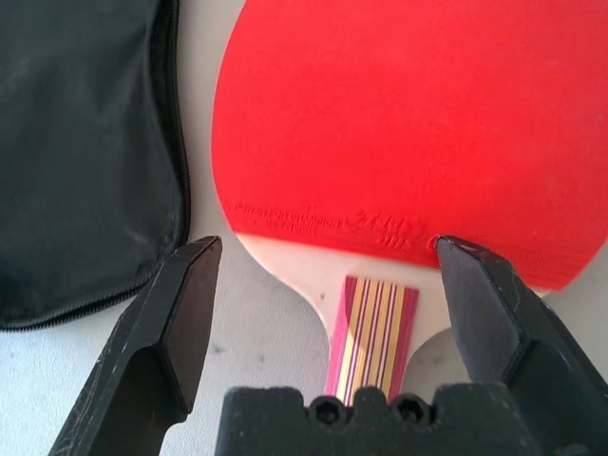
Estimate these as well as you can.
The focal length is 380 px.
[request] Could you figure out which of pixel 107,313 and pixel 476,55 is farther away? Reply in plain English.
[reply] That would be pixel 107,313.
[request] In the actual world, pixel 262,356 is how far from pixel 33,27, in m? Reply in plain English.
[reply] My estimate is 0.183 m.
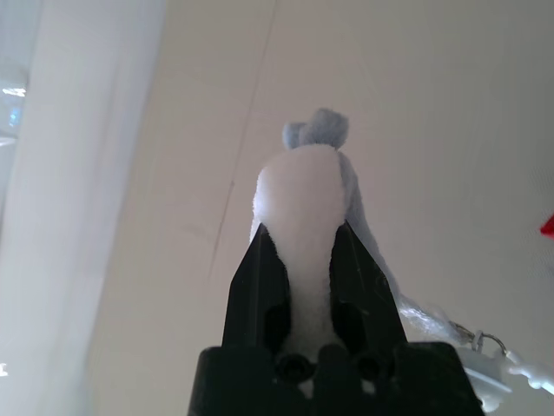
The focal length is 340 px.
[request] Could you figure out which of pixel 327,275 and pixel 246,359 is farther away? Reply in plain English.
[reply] That would be pixel 327,275.
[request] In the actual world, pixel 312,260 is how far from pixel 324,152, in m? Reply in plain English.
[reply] My estimate is 0.042 m.
